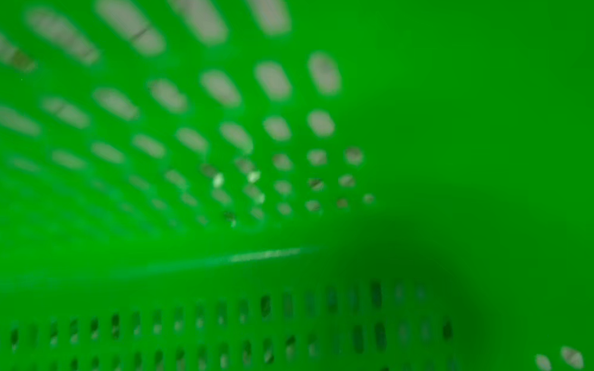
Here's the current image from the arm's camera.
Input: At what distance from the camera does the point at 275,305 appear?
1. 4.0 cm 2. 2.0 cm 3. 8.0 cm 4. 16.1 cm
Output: 4
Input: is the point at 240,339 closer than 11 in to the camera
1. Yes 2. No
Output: 1
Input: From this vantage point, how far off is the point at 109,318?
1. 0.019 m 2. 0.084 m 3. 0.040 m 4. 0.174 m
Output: 4
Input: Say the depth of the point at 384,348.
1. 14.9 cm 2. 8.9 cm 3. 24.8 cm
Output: 1
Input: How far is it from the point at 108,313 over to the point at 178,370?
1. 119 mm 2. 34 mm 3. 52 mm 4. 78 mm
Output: 2
